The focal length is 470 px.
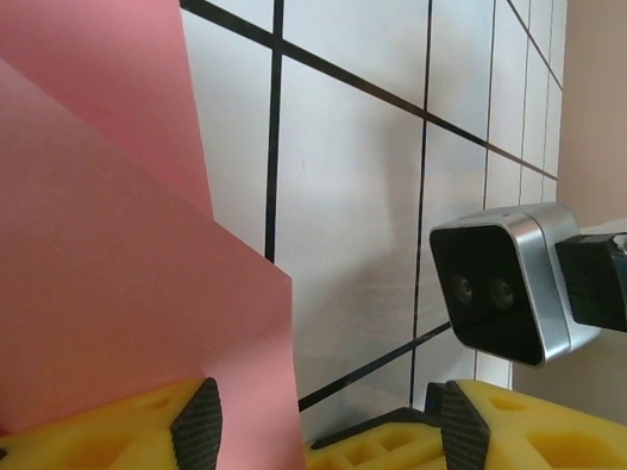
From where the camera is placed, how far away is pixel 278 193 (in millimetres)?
125

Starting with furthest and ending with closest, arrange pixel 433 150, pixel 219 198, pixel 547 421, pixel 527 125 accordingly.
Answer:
pixel 527 125, pixel 433 150, pixel 219 198, pixel 547 421

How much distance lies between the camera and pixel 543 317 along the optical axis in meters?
0.118

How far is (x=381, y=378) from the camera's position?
0.602 ft

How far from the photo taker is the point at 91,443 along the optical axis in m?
0.072

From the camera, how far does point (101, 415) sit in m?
0.076

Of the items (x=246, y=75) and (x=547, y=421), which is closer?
(x=547, y=421)

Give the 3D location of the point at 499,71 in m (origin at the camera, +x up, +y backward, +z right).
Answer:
(0.104, -0.296, 0.119)

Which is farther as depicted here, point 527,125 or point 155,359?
point 527,125

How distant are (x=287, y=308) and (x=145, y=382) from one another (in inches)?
1.48

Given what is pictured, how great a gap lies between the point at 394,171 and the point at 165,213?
0.110 m

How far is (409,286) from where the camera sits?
20.1 cm

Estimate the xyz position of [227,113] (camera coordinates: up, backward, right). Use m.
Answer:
(0.028, -0.108, -0.020)

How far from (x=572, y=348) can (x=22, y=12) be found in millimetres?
136

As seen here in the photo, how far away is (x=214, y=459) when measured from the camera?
94 millimetres

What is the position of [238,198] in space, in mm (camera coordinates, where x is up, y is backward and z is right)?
(9, -113, -18)

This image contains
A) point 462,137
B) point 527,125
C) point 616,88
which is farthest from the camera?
point 616,88

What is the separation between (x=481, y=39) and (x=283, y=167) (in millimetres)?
192

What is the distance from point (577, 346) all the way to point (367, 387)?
0.257 ft

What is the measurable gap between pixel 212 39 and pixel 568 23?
612mm

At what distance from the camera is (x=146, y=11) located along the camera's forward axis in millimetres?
89

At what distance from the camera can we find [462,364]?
0.884 ft

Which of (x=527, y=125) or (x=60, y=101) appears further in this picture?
(x=527, y=125)
